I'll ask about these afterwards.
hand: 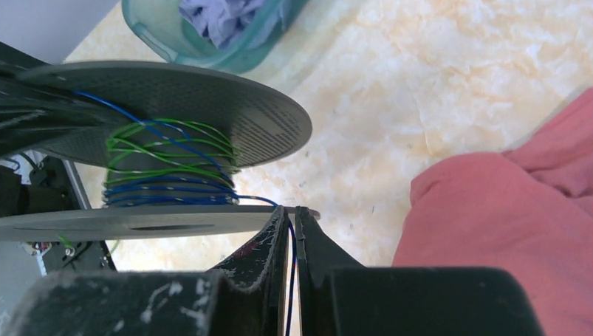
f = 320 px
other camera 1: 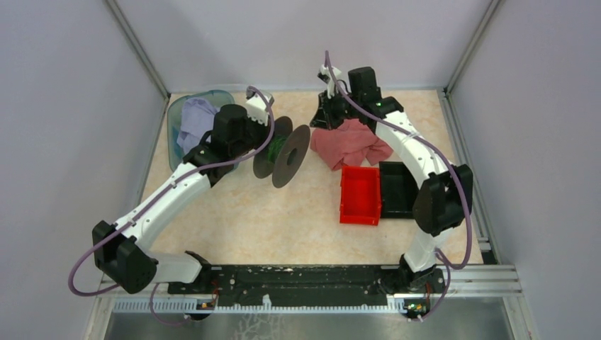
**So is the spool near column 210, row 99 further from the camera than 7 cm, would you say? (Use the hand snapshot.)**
yes

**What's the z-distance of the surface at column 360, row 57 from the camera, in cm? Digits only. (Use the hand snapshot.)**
40.0

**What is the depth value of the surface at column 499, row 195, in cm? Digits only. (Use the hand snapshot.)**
27.1

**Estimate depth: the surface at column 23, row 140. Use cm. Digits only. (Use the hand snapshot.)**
17.0

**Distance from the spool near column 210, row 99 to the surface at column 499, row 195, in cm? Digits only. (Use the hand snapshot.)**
25.0

